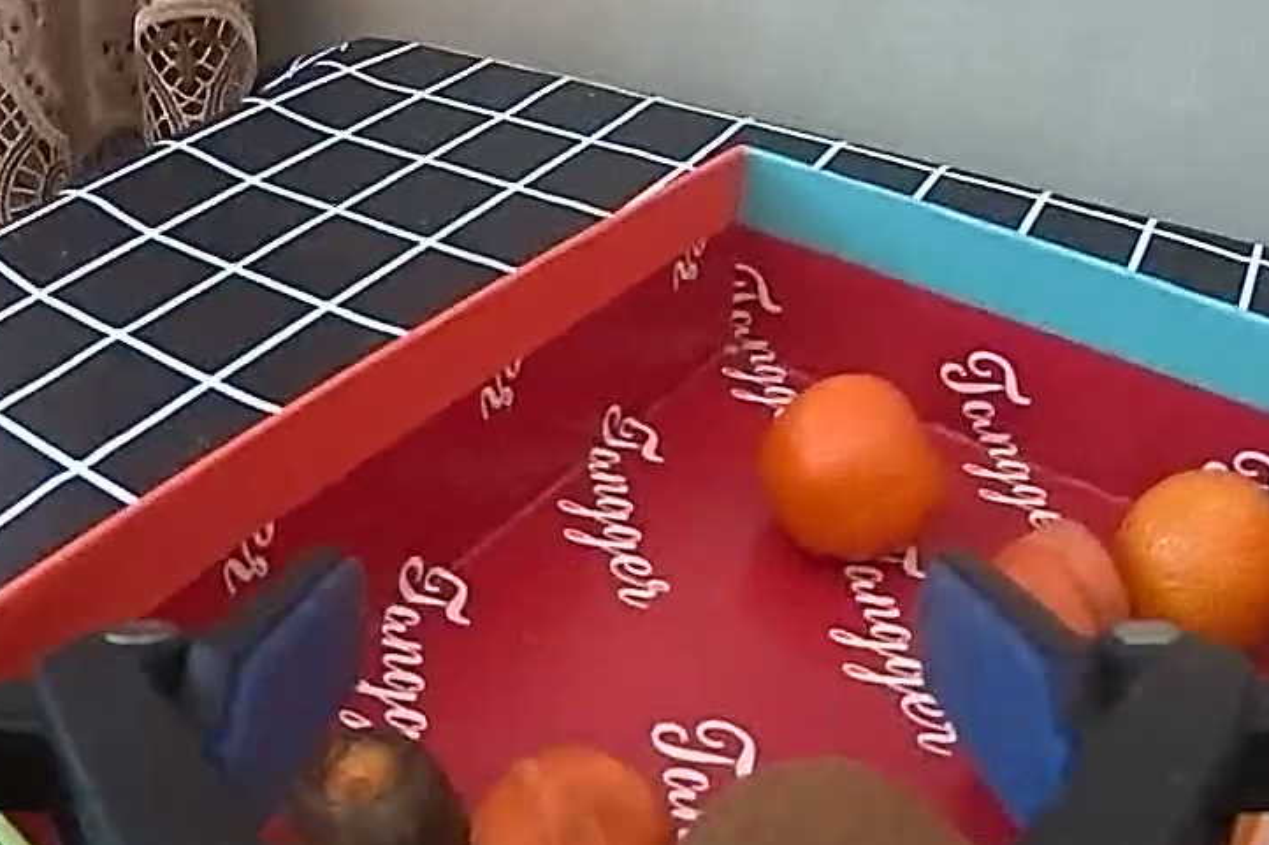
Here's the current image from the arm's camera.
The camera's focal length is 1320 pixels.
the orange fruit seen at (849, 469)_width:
1.4 inches
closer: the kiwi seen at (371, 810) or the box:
the kiwi
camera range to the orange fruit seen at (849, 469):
10.3 inches
